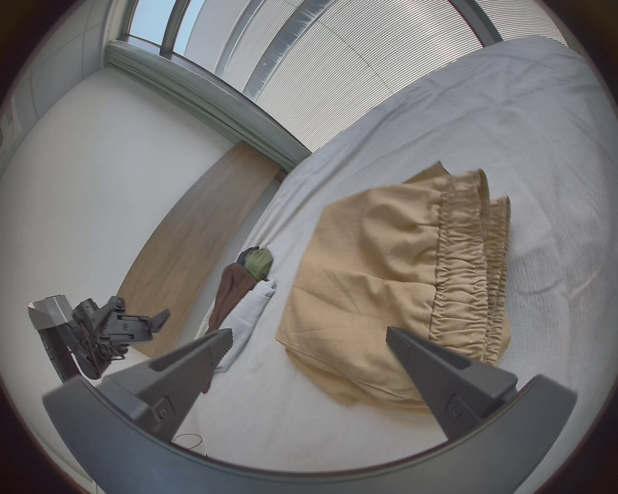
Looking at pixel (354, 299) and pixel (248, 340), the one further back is pixel (248, 340).
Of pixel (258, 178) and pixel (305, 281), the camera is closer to pixel (305, 281).
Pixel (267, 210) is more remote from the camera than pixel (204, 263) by 16.1 centimetres.
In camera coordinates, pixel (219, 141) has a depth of 107.5 centimetres.
